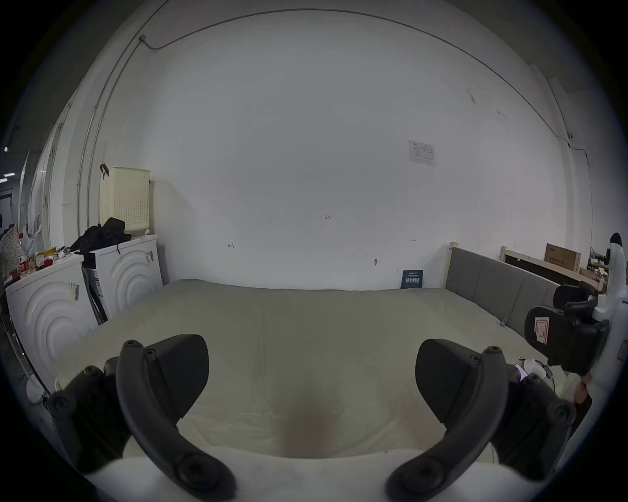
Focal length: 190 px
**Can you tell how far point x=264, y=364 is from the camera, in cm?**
about 51.4 centimeters

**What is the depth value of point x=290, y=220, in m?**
about 1.142 meters

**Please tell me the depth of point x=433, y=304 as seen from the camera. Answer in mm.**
about 910 millimeters

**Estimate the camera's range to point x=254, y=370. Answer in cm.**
about 48.3 centimeters

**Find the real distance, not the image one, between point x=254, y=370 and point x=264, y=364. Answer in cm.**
about 4.0 centimeters

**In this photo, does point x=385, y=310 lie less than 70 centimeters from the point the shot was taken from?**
no

